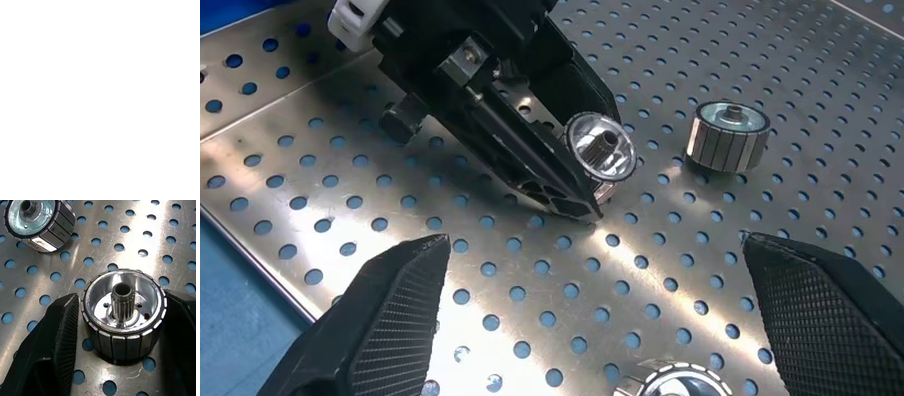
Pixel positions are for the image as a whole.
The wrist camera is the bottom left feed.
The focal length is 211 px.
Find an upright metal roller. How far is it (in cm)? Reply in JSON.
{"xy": [122, 317], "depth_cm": 8.9}
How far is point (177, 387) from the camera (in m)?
0.095
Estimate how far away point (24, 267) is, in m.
0.136
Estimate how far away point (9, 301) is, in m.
0.123
